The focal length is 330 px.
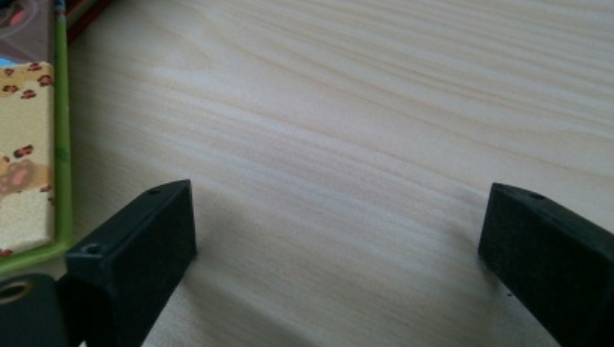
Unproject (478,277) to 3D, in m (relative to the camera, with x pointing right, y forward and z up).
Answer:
(0.050, 0.096, -0.030)

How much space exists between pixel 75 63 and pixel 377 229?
13.8cm

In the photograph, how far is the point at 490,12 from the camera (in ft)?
0.497

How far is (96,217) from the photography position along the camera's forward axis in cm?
10.3

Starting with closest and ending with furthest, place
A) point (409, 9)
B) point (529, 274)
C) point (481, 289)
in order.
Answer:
1. point (529, 274)
2. point (481, 289)
3. point (409, 9)

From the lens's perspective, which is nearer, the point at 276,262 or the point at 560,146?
the point at 276,262

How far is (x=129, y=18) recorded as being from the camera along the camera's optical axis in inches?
5.83

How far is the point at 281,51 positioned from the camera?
13.9 cm

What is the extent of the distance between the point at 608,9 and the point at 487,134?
4.02 inches

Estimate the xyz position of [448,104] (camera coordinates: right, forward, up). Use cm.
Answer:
(5.4, 12.6, 2.7)

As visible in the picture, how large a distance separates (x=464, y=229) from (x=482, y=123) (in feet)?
0.144

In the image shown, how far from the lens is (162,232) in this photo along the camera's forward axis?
0.225ft

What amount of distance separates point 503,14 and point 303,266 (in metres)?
0.148

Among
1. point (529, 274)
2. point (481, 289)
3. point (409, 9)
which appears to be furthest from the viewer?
point (409, 9)

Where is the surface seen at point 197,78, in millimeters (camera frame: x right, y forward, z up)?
(-44, 131, 38)

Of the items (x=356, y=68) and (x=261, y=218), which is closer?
(x=261, y=218)

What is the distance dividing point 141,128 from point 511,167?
0.133 meters

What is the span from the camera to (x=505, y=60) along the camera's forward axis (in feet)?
0.450

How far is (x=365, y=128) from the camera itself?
0.394 feet

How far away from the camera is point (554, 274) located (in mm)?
64

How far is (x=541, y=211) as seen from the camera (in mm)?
68

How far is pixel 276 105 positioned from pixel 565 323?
4.04 inches

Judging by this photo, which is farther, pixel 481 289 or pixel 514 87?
pixel 514 87
